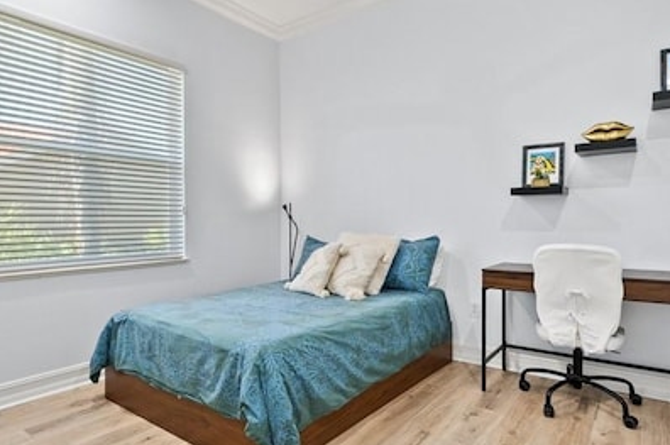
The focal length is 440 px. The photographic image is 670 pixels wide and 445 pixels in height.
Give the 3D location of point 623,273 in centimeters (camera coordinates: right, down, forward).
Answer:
(165, 29, 260)

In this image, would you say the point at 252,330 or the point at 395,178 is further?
the point at 395,178

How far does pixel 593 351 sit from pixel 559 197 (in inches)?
42.2

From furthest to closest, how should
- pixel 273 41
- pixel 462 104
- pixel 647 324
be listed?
pixel 273 41, pixel 462 104, pixel 647 324

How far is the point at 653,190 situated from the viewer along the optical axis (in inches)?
107

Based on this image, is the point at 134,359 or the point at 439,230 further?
the point at 439,230

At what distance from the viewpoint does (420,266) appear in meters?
3.33

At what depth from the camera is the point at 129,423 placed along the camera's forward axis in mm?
2384

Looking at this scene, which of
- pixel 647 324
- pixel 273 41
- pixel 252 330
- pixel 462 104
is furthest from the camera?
pixel 273 41

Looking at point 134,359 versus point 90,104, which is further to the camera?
point 90,104

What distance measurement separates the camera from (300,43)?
4382 millimetres

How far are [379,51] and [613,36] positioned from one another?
5.64 feet

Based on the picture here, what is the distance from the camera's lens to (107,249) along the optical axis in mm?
3108

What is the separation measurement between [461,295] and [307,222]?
1630mm

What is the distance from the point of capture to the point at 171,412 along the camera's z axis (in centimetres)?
227

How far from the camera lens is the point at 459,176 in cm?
343

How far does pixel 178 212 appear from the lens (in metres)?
3.59

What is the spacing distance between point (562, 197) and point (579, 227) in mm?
226

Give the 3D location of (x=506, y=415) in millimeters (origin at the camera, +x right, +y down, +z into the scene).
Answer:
(954, 1078, 2507)

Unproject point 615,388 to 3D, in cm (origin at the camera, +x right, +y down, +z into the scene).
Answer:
(174, 104, 282)

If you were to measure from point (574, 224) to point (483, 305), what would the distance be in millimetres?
801

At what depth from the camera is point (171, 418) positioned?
89.5 inches

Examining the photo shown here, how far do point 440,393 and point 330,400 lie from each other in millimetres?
992
